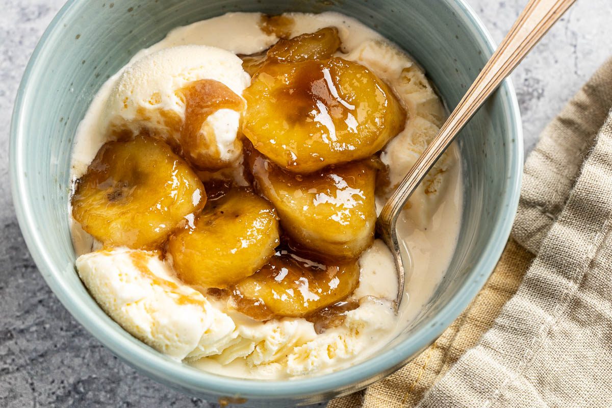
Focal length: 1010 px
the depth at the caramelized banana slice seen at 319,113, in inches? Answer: about 10.5 inches
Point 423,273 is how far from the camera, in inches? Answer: about 10.7 inches
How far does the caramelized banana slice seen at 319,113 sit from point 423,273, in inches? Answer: about 2.0 inches
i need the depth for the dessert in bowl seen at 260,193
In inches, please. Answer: about 10.6 inches
